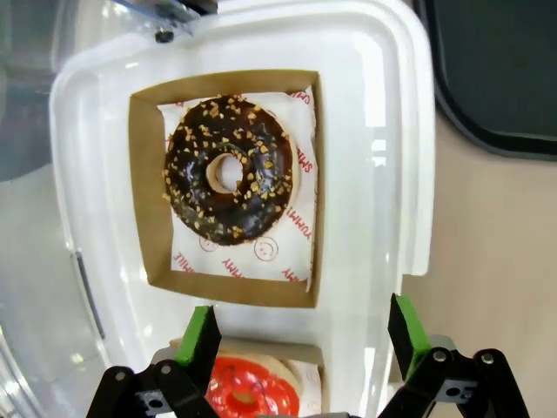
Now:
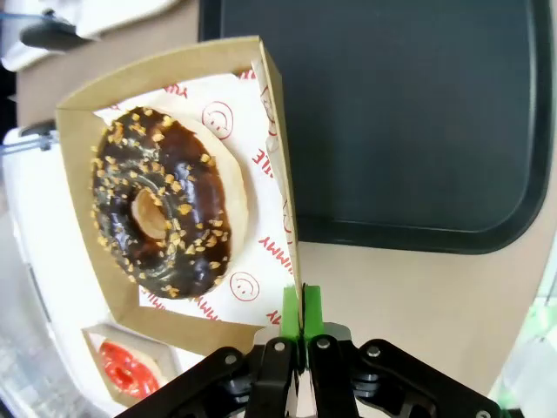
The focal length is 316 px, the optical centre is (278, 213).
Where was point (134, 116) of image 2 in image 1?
moved
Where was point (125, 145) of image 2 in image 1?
moved
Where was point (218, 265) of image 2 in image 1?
moved
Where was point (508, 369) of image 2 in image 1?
out of view
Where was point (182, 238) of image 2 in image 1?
moved
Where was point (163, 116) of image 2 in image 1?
moved
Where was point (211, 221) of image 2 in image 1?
moved
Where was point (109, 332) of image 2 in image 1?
hidden
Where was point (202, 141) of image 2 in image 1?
moved
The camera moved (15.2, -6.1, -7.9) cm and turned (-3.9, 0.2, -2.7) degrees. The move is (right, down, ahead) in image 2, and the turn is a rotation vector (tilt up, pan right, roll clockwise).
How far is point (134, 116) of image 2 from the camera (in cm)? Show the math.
In image 1: it moved, so can't triangulate
Depth by eye ≈ 11.5 cm
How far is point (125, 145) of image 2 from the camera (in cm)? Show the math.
In image 1: it moved, so can't triangulate
Depth by eye ≈ 11.8 cm
